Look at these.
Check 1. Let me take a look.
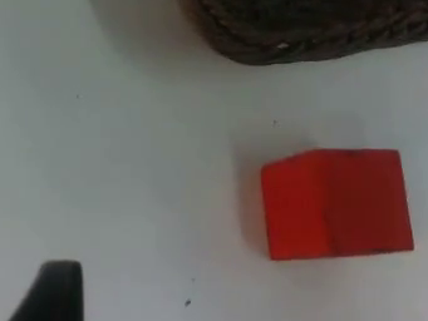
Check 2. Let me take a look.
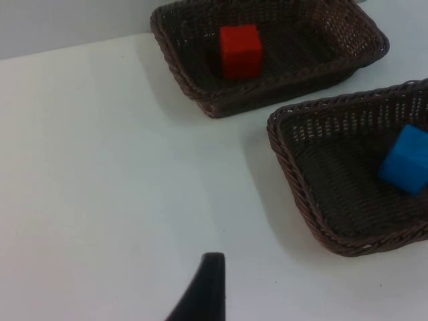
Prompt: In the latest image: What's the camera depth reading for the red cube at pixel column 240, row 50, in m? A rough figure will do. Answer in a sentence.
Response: Along the camera's viewing axis, the red cube at pixel column 240, row 50 is 0.53 metres out.

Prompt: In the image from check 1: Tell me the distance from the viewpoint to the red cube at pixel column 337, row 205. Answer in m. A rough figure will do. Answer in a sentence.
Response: The camera is separated from the red cube at pixel column 337, row 205 by 0.35 metres.

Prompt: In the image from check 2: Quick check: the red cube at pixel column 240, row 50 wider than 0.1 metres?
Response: no

